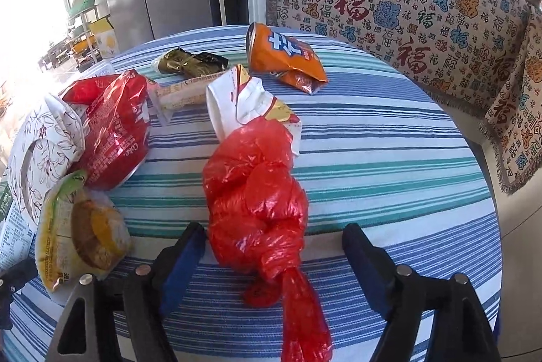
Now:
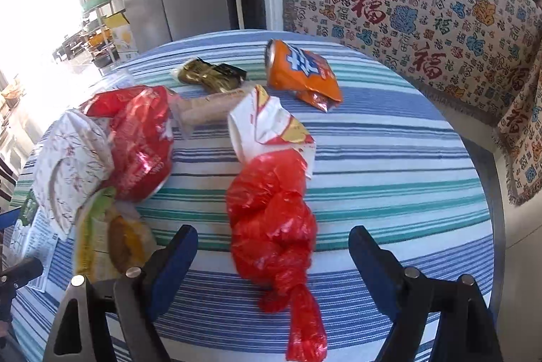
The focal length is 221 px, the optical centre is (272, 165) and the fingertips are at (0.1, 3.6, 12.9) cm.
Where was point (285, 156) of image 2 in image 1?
[268, 127]
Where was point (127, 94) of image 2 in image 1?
[105, 81]
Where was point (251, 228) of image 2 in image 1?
[230, 204]
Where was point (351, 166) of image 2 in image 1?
[340, 144]
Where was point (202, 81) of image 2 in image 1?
[183, 69]
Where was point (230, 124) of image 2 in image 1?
[209, 98]
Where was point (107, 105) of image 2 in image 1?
[84, 90]
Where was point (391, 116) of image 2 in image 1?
[379, 98]
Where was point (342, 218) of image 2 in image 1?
[335, 197]
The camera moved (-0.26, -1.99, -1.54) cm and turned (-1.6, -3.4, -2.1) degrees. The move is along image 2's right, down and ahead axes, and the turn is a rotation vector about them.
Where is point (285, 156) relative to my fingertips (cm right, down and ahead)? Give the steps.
In image 1: (268, 127)
Lens distortion: small
Corrected for the turn = (268, 127) rotated by (1.6, 3.4, 2.1) degrees = (283, 121)
Shift in y = 121 - 156 = -35 px
Pixels from centre = 121 - 165 = -44 px
Depth = (focal length · move down - pixels from centre · move ahead) / shift = (221 · (-1.99) - (-44) · (-1.54)) / (-35) = (-439.79 - 67.76) / (-35) = -507.55 / (-35) = 14.5 cm
Right of the camera = (x - centre x) · depth / focal length = (285 - 272) · 14.5 / 221 = 0.9 cm
Down from the camera = (y - centre y) · depth / focal length = (156 - 165) · 14.5 / 221 = -0.6 cm
Offset = (right, down, depth) - fingertips = (0.9, -0.6, 14.5) - (0.1, 3.6, 12.9) = (0.8, -4.2, 1.6) cm
Between the fingers? no
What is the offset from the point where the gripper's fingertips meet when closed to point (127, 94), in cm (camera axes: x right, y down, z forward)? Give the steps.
In image 1: (105, 81)
Lens distortion: too large to triangulate
Estimated depth ≈ 16.9 cm
Right of the camera ≈ -13.9 cm
Down from the camera ≈ -6.8 cm
Offset = (right, down, depth) - fingertips = (-13.9, -6.8, 16.9) - (0.1, 3.6, 12.9) = (-14.0, -10.4, 4.0) cm
Between the fingers? no
